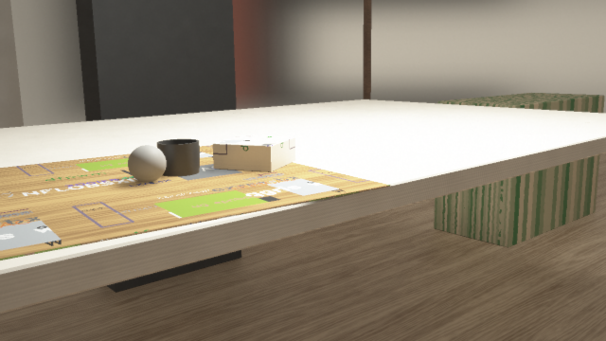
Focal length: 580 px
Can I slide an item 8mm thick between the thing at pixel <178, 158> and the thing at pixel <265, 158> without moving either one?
yes
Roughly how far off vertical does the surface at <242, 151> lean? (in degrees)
0 degrees
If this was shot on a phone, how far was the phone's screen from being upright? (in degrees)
11 degrees
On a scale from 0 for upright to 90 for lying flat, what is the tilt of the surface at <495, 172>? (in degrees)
0 degrees
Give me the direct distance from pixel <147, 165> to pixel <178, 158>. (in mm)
51mm
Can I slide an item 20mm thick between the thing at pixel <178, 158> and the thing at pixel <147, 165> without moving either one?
no
